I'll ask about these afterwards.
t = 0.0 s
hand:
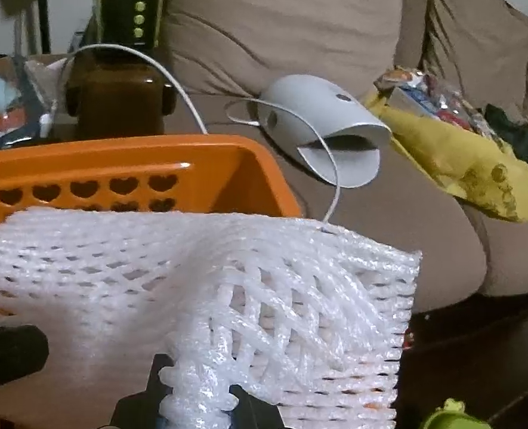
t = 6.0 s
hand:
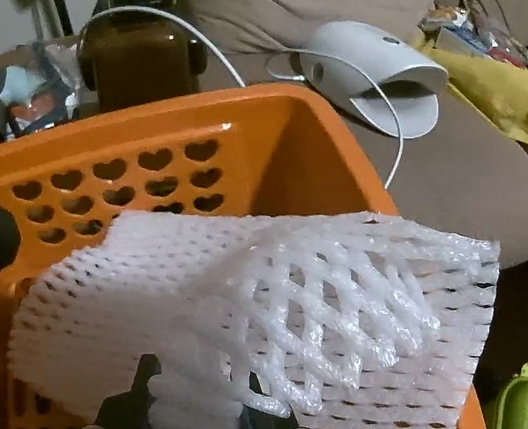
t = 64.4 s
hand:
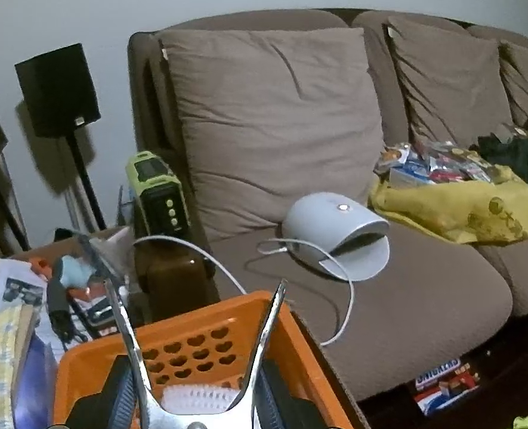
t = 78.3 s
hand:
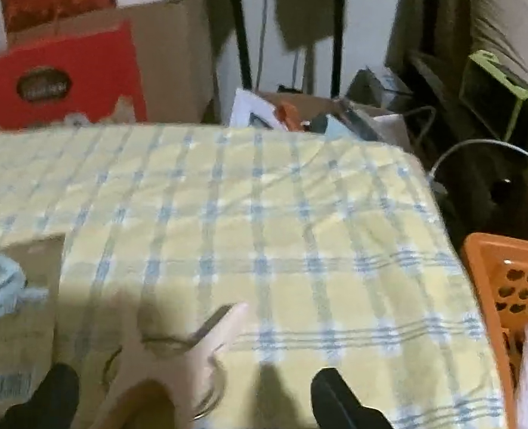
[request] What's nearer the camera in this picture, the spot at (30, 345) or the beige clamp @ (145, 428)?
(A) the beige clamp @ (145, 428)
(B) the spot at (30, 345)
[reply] A
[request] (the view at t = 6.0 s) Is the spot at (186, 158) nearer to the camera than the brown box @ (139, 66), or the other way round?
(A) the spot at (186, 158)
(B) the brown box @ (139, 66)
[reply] A
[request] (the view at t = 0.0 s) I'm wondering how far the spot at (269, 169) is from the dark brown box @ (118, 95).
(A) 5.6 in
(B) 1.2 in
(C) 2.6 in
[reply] A
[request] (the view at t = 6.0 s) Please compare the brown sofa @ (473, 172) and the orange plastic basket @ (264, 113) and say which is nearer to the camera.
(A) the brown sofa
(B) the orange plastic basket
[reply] B
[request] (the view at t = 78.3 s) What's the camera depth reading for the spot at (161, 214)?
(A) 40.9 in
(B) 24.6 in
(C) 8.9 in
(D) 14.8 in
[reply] C
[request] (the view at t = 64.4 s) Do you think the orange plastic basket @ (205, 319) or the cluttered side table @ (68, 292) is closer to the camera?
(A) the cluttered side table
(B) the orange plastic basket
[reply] B
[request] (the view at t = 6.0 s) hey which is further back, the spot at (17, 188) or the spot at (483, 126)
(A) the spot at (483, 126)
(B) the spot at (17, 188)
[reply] A
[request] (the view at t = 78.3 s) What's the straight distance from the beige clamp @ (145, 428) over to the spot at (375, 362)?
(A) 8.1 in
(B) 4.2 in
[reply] B
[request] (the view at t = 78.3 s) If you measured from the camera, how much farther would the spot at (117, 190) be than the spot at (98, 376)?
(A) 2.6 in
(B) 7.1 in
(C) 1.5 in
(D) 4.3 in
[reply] D
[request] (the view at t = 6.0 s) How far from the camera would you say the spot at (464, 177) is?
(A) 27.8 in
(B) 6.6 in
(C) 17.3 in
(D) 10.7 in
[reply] C
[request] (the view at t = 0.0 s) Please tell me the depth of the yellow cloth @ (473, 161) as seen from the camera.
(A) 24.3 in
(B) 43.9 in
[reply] A
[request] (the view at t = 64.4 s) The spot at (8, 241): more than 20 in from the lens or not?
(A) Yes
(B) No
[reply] A
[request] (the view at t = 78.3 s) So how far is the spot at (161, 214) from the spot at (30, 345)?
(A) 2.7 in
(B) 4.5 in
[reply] B
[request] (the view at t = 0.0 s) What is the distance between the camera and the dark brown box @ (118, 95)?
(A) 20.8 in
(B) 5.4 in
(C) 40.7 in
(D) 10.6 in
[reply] D
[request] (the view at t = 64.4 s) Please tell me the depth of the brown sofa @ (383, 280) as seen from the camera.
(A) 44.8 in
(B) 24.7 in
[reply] B
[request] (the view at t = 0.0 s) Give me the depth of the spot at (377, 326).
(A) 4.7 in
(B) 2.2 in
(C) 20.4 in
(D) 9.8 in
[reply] A
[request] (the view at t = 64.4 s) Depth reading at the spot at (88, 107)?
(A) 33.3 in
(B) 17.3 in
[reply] A
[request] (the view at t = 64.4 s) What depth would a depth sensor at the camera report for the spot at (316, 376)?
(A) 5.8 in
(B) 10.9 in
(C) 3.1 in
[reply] B
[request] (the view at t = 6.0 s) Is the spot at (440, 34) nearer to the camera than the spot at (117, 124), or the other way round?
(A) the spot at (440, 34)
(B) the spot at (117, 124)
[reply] B
